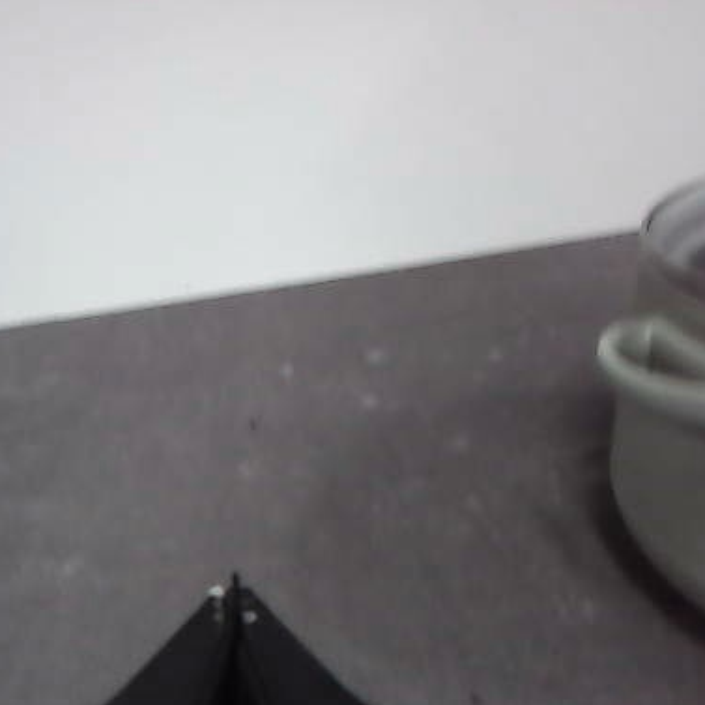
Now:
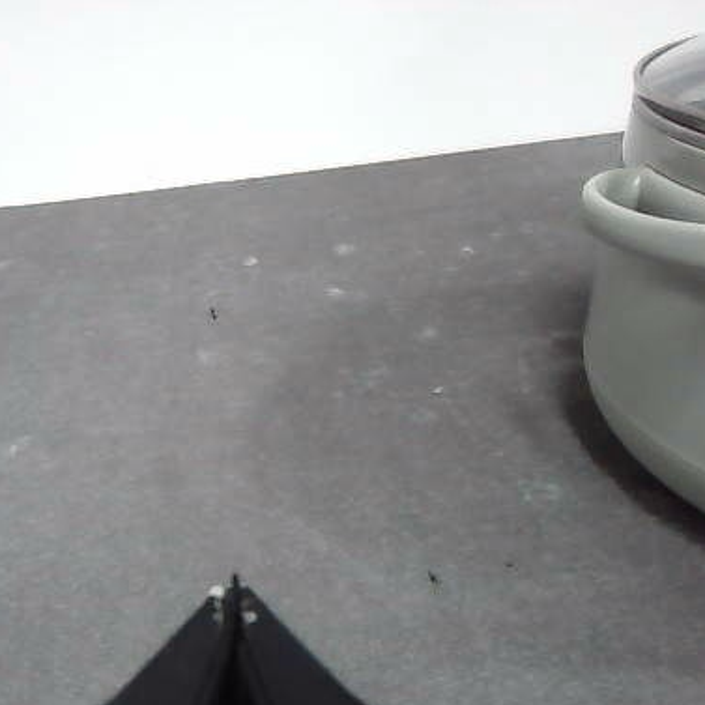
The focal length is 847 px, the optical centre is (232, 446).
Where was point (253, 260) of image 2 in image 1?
[289, 370]
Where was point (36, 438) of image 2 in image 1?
[90, 557]
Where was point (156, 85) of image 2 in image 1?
[192, 204]
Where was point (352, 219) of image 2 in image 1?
[382, 326]
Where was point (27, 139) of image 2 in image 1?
[73, 257]
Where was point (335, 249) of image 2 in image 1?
[368, 357]
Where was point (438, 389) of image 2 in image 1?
[471, 502]
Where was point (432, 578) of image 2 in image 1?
[474, 700]
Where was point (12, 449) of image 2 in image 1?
[68, 568]
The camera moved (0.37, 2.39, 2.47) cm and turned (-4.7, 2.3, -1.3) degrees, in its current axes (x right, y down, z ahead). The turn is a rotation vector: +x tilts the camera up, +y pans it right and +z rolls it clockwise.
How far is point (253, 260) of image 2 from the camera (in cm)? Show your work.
Same point in image 1: (289, 370)
Lens distortion: small
Corrected for the turn = (289, 370) rotated by (4.7, -2.3, 1.3) degrees = (258, 300)
Parallax in y = 300 - 260 = 40 px
Pixels from centre = 300 - 446 = -146 px
Depth = (focal length · move down - pixels from centre · move ahead) / parallax = (847 · 2.39 - (-146) · 2.47) / 40 = (2024.33 - (-360.62)) / 40 = 2384.95 / 40 = 59.6 cm
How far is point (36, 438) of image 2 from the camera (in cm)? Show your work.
Same point in image 1: (90, 557)
Lens distortion: small
Corrected for the turn = (90, 557) rotated by (4.7, -2.3, 1.3) degrees = (54, 484)
Parallax in y = 484 - 438 = 46 px
Pixels from centre = 484 - 446 = 38 px
Depth = (focal length · move down - pixels from centre · move ahead) / parallax = (847 · 2.39 - 38 · 2.47) / 46 = (2024.33 - 93.86) / 46 = 1930.47 / 46 = 42.0 cm
